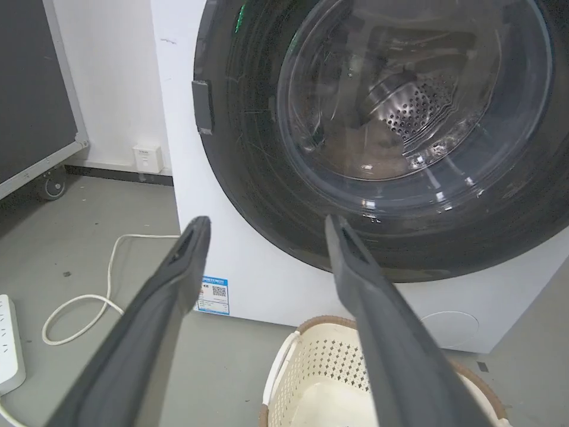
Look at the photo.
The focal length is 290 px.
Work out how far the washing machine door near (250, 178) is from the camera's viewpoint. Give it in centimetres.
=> About 39.0 centimetres.
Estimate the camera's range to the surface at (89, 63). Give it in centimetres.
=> About 89.6 centimetres.
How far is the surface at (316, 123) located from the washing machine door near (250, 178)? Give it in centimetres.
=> About 11.7 centimetres.
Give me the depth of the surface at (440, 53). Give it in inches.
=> About 13.1 inches.
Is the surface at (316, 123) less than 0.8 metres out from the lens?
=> Yes.
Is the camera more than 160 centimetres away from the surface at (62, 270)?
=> No.
